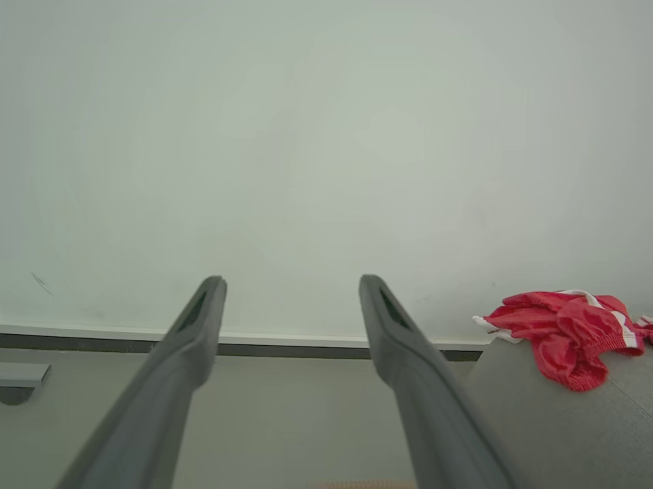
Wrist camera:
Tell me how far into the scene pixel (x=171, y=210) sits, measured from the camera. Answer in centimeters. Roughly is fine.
Close to 61 cm.
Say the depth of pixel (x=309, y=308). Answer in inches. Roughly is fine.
Depth: 31 in.
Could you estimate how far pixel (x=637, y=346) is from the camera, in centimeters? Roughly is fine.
It's 49 cm away.
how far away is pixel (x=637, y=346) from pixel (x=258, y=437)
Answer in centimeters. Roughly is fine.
Approximately 63 cm.
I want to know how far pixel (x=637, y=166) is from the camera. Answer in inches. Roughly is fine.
I'd say 33 in.
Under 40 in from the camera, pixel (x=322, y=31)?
Yep
